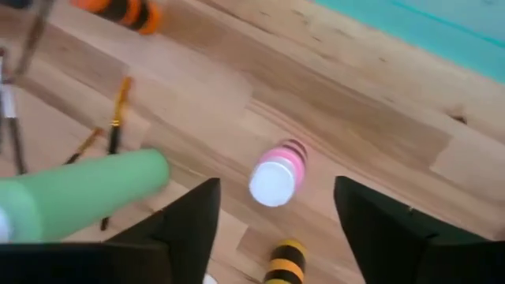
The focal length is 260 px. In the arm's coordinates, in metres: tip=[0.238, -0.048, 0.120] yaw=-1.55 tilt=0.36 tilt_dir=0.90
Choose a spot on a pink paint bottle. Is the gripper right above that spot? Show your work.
Pink paint bottle: at (278, 176)
Going straight down, the gripper lands at: (294, 168)
Offset right in the picture ≈ -0.008 m
Offset up in the picture ≈ -0.004 m
Picture right, in the arm's axes = (cos(yaw), sin(yaw)) = (cos(-1.55), sin(-1.55)) = (0.021, -1.000)
Picture up, in the arm's axes = (-sin(yaw), cos(yaw)) = (1.000, 0.021)
Move = offset right × picture right + offset up × picture up = -0.008 × (0.021, -1.000) + (-0.004) × (1.000, 0.021) = (-0.004, 0.008) m
New position = tip + move = (0.238, -0.048) + (-0.004, 0.008) = (0.234, -0.040) m
Distance to move = √((-0.004)² + 0.008²) = 0.009 m
Lined up (within 0.02 m)? 0.009 < 0.02, so yes
